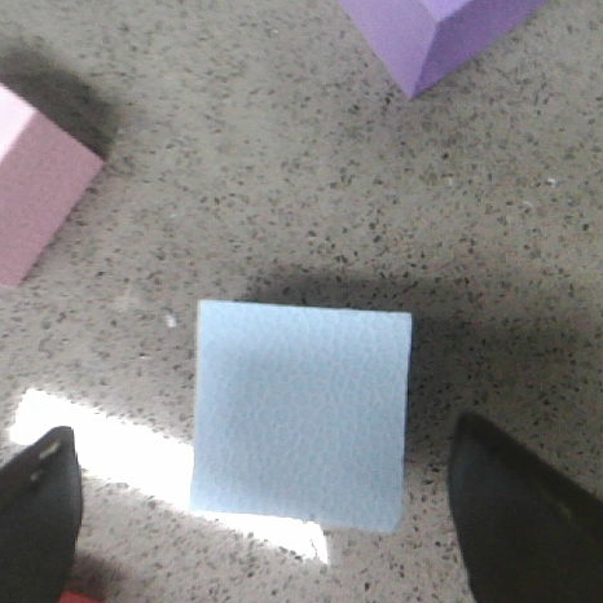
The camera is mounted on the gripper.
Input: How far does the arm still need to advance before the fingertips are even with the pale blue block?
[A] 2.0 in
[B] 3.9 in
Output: A
